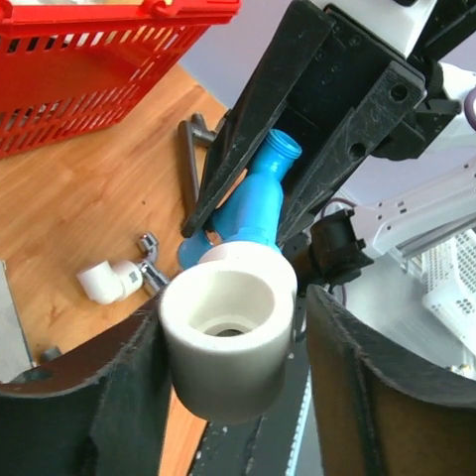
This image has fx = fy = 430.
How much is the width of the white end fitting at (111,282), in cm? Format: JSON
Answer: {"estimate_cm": 6.1}
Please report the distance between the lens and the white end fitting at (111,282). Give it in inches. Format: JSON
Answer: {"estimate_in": 17.4}
